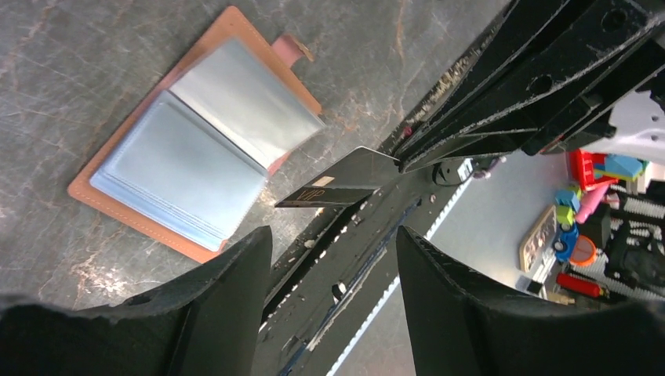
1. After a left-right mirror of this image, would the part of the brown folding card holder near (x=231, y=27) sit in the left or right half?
right
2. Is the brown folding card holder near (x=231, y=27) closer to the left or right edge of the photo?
left
